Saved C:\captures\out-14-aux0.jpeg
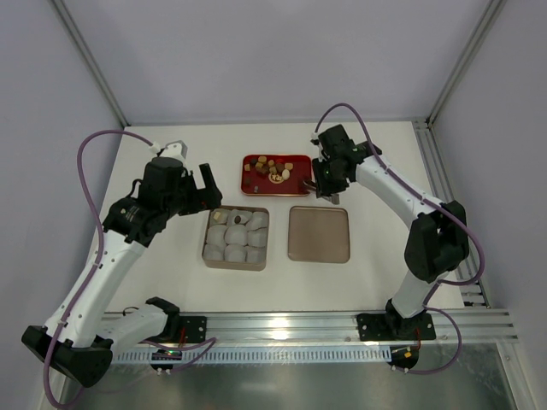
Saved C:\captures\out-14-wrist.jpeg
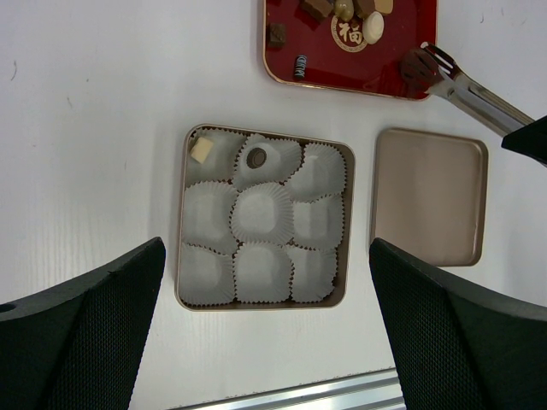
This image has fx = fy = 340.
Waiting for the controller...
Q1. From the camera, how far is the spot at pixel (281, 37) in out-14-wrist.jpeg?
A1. About 38.4cm from the camera.

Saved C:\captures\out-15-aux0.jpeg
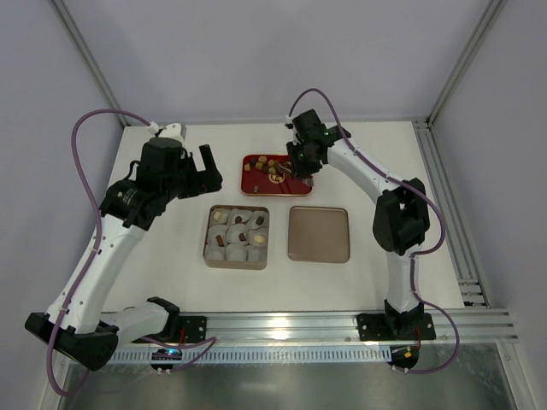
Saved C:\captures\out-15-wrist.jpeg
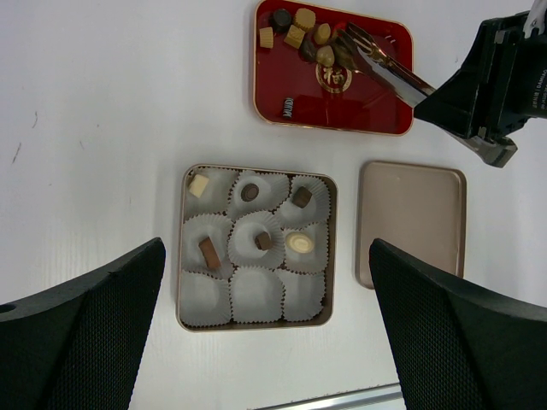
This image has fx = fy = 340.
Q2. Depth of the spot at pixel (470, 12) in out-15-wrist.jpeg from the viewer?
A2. The camera is 54.3cm from the spot at pixel (470, 12) in out-15-wrist.jpeg.

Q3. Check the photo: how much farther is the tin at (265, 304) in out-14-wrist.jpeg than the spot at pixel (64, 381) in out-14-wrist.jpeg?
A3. 29.2cm farther.

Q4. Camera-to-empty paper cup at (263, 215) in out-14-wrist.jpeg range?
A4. I'd estimate 38.3cm.

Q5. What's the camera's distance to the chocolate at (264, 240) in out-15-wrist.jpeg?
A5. 41.3cm from the camera.

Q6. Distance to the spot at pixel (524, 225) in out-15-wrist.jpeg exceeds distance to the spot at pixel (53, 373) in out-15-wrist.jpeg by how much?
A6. It's 49.4cm deeper.

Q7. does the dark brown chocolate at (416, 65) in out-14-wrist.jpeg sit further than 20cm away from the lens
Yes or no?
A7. yes

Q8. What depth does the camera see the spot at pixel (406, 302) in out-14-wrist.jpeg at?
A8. The camera is 11.2cm from the spot at pixel (406, 302) in out-14-wrist.jpeg.

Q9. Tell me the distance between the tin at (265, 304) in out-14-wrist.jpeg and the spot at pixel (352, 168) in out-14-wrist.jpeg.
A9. roughly 17.9cm

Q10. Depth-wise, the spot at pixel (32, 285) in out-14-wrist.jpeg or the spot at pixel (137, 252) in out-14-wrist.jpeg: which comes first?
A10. The spot at pixel (137, 252) in out-14-wrist.jpeg, by the look of it.

